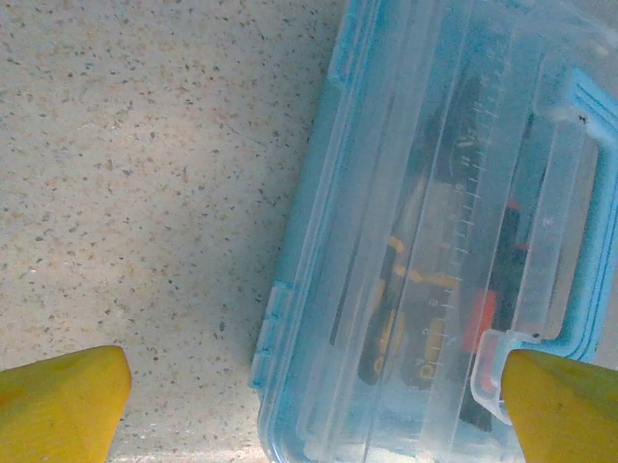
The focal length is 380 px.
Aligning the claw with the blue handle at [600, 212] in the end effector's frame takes 12 centimetres to the right and 1 centimetre up.
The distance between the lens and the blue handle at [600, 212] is 16 centimetres.
